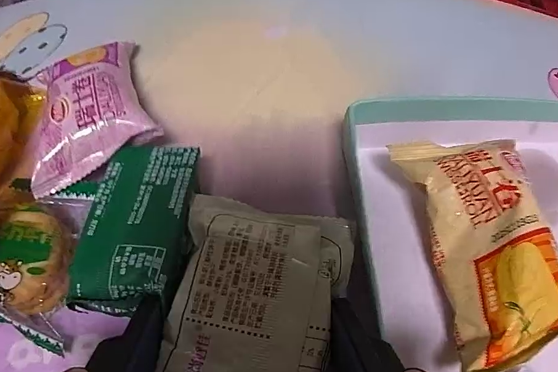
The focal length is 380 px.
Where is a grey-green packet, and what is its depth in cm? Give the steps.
Location: (255, 314)
Opposite edges: (171, 309), (329, 337)
Size in the image = √((329 - 171)² + (337 - 309)²) = 160 px
Real size ≈ 4.7 cm
Depth = focal length × real size / size in the image = 380 × 4.7 / 160 = 11.2 cm
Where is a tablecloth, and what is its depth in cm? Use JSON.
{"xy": [246, 68], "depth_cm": 21.2}
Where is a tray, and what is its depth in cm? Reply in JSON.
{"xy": [510, 117], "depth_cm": 15.7}
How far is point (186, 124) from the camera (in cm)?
19.3
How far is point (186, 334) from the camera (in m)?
0.105
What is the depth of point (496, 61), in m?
0.207
